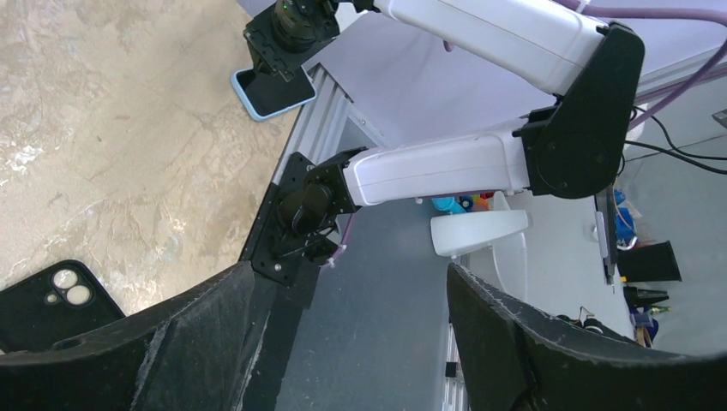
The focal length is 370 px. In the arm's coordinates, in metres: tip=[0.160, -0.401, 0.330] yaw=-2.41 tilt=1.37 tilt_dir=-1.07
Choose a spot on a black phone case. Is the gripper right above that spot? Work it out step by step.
Black phone case: pixel (39, 323)
Going straight down, the gripper lands at: (103, 326)
Offset right in the image ≈ -0.047 m
Offset up in the image ≈ -0.001 m
Image right, in the arm's axes = (cos(yaw), sin(yaw)) = (cos(-2.41), sin(-2.41)) = (-0.744, -0.668)
Image up, in the arm's axes = (-sin(yaw), cos(yaw)) = (0.668, -0.744)
Move = offset right · image right + offset up · image up = -0.047 · (-0.744, -0.668) + (-0.001) · (0.668, -0.744) = (0.034, 0.032) m
Goal = tip + move = (0.160, -0.401) + (0.034, 0.032) = (0.194, -0.369) m
Distance to move = √(0.034² + 0.032²) = 0.047 m
Lined up (within 0.02 m)? 0.047 ≥ 0.02, so no
